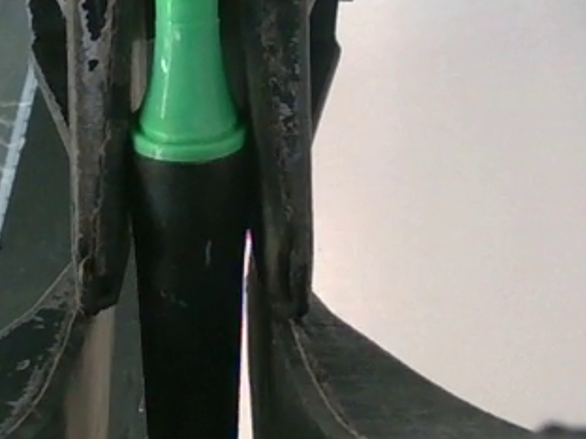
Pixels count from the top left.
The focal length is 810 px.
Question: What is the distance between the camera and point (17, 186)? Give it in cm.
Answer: 46.1 cm

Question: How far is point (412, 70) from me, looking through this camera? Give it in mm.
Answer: 407 mm

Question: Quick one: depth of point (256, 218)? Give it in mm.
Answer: 111 mm

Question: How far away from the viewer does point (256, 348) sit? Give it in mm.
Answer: 118 mm

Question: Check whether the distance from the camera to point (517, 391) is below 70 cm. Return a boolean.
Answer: True

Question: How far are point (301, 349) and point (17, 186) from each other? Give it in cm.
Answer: 40.1 cm

